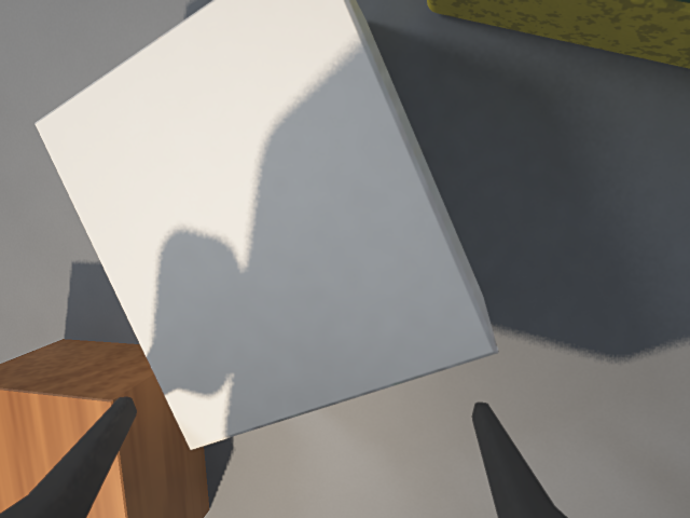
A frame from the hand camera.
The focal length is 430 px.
Question: Roughly how far is the box located at 267,216 from the block located at 70,404 in the actual scene? (in cm) A rough figure will do.
Answer: 8

Question: How much deeper does the block located at 70,404 sit in the image than the spot at 288,180? (in cm) A rough figure will do.
Answer: 3

Question: Which has the lower depth value, the spot at 498,365 or the box located at 267,216?
Answer: box located at 267,216

Question: Who's closer to the camera, the spot at 315,119 or the spot at 520,341?
Answer: spot at 315,119

Question: Find the distance between the spot at 165,342 and the camera. (in cm) A rough figure will do.
Answer: 9

Question: Depth estimate for the spot at 634,308, please. (in cm) A rough figure will do.
Answer: 11

Question: What distance separates the spot at 384,100 from the camera? (in cm) A rough figure will do.
Answer: 7

